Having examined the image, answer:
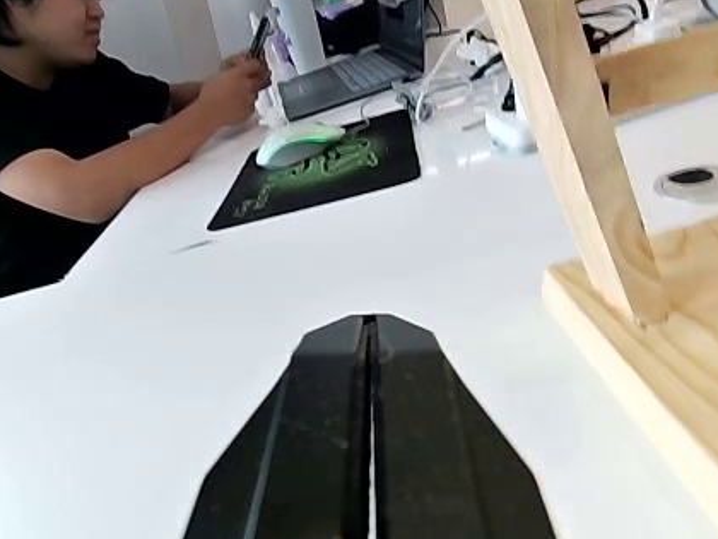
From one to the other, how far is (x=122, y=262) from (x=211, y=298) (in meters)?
0.182

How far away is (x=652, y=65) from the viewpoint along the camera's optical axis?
19.0 cm

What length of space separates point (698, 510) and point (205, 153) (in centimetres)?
81.6

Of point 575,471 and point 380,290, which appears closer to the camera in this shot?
point 575,471

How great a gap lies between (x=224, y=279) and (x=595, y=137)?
0.338 meters

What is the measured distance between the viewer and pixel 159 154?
810 mm

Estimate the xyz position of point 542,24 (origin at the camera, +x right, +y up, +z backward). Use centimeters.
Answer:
(6.1, 8.1, -17.6)

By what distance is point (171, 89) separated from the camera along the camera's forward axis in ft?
3.806

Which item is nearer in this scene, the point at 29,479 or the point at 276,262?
the point at 29,479

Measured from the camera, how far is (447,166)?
0.527 metres

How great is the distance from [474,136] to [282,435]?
0.561 metres

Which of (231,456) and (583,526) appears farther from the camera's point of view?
(583,526)

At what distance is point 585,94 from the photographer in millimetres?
187

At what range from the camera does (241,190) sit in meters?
0.653

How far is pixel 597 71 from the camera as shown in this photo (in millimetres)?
189

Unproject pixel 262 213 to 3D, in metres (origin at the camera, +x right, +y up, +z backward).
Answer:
(-0.105, 0.060, -0.563)

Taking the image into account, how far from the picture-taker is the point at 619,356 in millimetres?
223

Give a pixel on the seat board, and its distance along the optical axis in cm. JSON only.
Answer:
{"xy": [712, 396], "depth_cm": 19.6}
